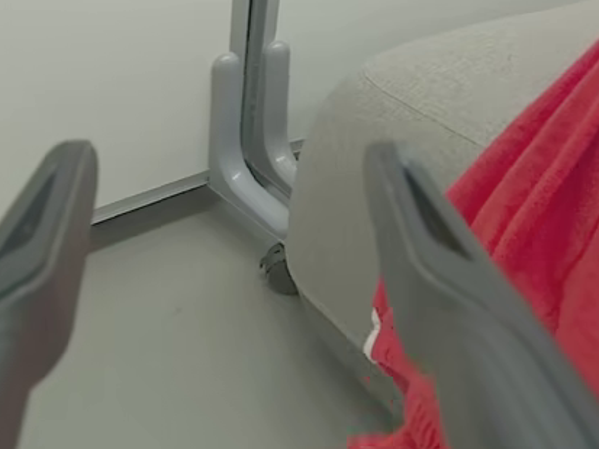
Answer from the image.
Query: Range to the spot at (x=244, y=275) in millimetres? Use a full sentence.
Result: The range from the camera to the spot at (x=244, y=275) is 897 mm.
Query: I'm trying to figure out how much farther back the spot at (x=241, y=42) is than the spot at (x=483, y=355). Any idea in millimetres? Use a full sentence.
Result: Subtracting the depth of the spot at (x=483, y=355) from that of the spot at (x=241, y=42) gives 774 mm.
Query: How far back from the lens is the spot at (x=596, y=278) in millimetres? Tell me briefly.
Result: The depth at the spot at (x=596, y=278) is 184 mm.
Query: At what distance from the camera does the spot at (x=42, y=307) appear in millimetres? Use a full sentence.
Result: The estimated depth of the spot at (x=42, y=307) from the camera is 82 mm.
Query: Work out how far the spot at (x=450, y=161) is from the camera's viewpoint. I need it in millimetres. Use a full sentence.
Result: Seen from the camera, the spot at (x=450, y=161) lies at a depth of 523 mm.
Query: Camera-to-spot at (x=347, y=399) range in millimetres? Use a full sentence.
Result: In camera coordinates, the spot at (x=347, y=399) has a depth of 766 mm.
Query: need distance the spot at (x=241, y=42) to the spot at (x=244, y=275)
I need it in millimetres. Use a full sentence.
Result: distance from the spot at (x=241, y=42) to the spot at (x=244, y=275) is roughly 288 mm
